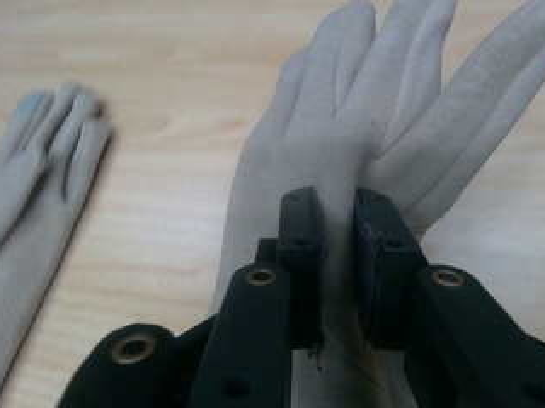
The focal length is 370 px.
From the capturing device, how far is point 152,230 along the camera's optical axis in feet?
0.672

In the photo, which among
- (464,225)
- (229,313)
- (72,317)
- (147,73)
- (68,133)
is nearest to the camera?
(229,313)

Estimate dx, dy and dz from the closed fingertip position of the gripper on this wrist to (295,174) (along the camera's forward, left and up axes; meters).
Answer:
(0.022, 0.008, 0.017)

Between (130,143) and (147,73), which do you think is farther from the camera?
(147,73)

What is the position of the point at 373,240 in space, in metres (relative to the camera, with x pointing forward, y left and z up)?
(0.078, -0.022, -0.008)

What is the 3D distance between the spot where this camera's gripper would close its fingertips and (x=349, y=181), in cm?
1.6

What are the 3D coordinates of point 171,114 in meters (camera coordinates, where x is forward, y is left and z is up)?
(0.243, 0.065, 0.058)

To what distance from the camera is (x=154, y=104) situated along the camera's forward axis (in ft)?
0.822

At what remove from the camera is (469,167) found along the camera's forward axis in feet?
0.388

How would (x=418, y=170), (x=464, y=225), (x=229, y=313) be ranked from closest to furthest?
1. (x=229, y=313)
2. (x=418, y=170)
3. (x=464, y=225)

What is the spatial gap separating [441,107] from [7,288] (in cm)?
21.5

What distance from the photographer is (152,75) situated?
265 millimetres

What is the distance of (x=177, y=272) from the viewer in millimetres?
190

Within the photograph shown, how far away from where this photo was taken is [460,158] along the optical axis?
119 mm

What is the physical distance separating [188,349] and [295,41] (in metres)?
0.235

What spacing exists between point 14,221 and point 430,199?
0.667ft

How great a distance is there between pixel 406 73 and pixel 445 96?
2.5 centimetres

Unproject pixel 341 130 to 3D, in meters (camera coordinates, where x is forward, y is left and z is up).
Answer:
(0.133, -0.025, 0.027)

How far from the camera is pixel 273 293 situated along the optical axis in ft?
0.222

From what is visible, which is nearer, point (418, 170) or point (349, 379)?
point (349, 379)

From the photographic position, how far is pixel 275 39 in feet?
0.848

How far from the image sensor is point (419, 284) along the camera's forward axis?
68 mm

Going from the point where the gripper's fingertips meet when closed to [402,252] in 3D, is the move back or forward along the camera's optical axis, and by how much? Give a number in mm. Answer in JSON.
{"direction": "back", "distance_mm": 39}

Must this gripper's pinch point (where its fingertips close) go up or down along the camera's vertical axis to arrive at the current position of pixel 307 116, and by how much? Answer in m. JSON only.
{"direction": "up", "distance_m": 0.042}

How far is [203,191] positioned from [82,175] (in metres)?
0.071

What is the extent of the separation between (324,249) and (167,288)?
0.400 ft

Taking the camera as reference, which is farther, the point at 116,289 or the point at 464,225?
the point at 116,289
